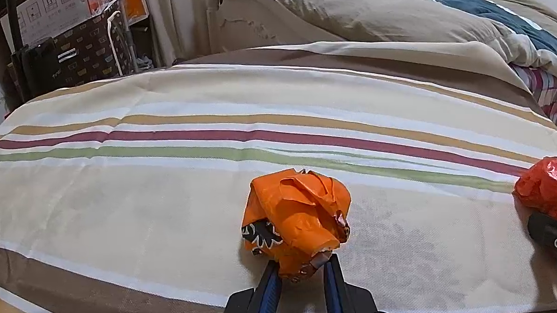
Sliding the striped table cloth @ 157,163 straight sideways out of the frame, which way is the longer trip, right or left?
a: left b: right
b: right
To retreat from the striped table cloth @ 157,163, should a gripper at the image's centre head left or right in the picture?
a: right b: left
a: right
